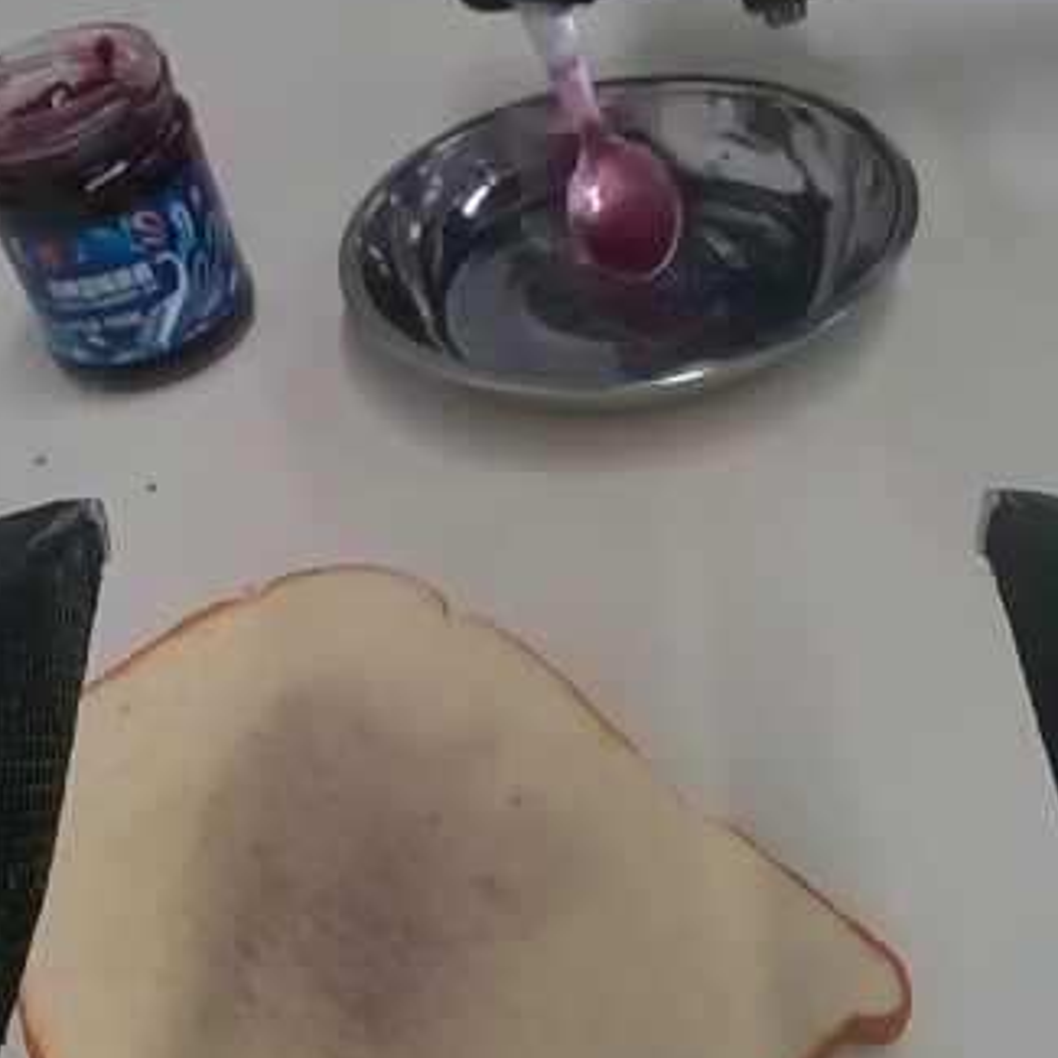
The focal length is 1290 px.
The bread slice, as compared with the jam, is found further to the right in the image.
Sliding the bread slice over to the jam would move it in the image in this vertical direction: up.
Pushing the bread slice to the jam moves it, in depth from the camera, farther
